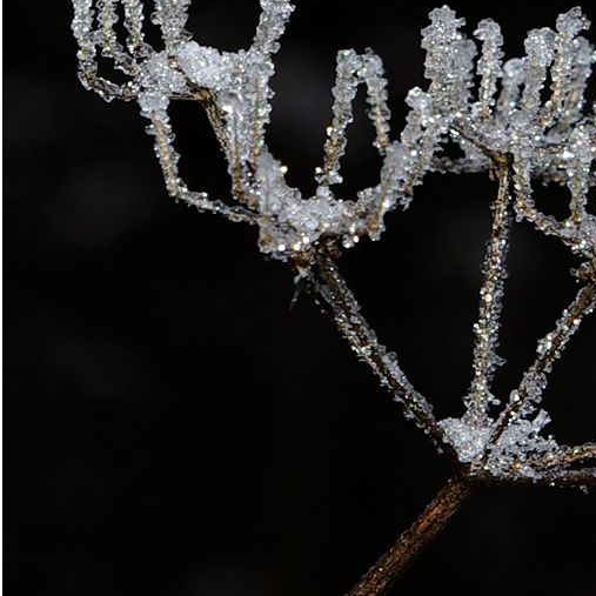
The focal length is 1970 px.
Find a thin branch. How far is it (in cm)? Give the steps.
Location: (491, 296)
Edges: (477, 423), (506, 155)
Size in the image = √((506 − 477)² + (423 − 155)²) = 270 px
Real size ≈ 1.8 cm
Depth = focal length × real size ÷ size in the image = 1970 × 1.8 ÷ 270 = 13.1 cm
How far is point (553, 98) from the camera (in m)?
0.14
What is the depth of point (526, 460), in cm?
12.9
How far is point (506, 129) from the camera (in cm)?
13.5
